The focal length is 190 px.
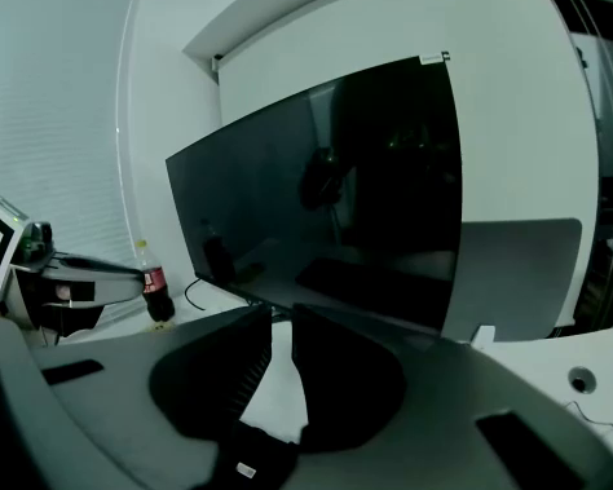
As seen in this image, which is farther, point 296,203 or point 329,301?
point 329,301

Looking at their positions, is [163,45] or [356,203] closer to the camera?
[356,203]

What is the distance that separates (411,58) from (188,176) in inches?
18.79

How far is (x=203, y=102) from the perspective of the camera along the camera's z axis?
2.247 ft

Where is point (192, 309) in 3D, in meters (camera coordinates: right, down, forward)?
(-0.365, 0.223, 0.573)

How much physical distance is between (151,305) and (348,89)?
0.695 metres

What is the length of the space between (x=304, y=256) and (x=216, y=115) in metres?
0.887

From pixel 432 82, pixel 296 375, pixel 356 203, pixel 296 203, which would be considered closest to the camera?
pixel 432 82

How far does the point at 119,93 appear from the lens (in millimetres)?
389

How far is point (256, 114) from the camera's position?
0.245m

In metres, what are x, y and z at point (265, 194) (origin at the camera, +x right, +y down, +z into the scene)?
(-0.064, -0.079, 0.298)

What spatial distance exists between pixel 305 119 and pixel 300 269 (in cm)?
22.5

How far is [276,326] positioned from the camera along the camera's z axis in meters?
0.500

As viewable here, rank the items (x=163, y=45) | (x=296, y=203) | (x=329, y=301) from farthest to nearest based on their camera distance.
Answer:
(x=163, y=45) > (x=329, y=301) > (x=296, y=203)

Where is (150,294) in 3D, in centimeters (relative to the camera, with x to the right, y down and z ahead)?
(-44.4, 16.0, 46.8)

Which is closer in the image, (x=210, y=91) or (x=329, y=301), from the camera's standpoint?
(x=329, y=301)

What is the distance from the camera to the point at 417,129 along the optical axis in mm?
167

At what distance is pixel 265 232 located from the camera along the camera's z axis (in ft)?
1.085

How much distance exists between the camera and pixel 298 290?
347 millimetres

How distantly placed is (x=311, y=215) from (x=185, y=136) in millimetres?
757

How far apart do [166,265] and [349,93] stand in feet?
2.601

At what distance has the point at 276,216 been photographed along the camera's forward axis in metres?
0.305

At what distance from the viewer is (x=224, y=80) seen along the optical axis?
651 millimetres
